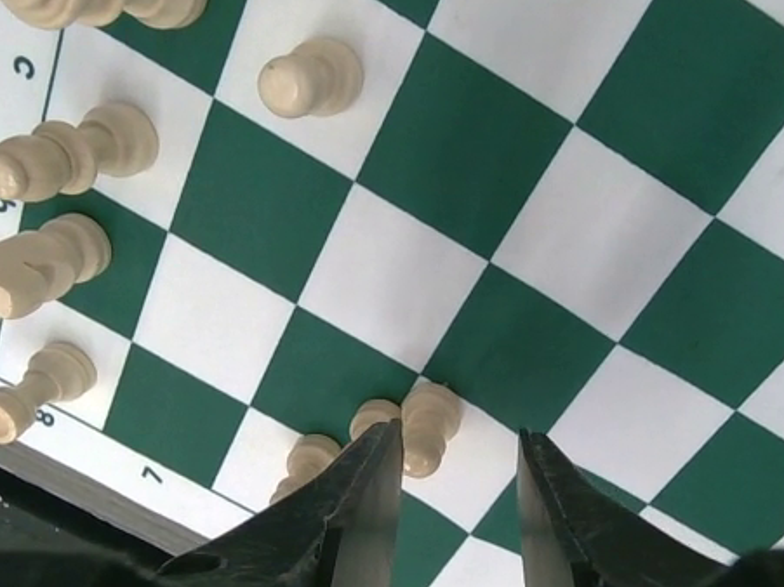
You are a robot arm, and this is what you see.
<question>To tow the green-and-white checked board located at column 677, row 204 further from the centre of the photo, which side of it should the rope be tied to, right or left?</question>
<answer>right</answer>
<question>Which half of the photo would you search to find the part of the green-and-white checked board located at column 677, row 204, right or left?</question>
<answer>right</answer>
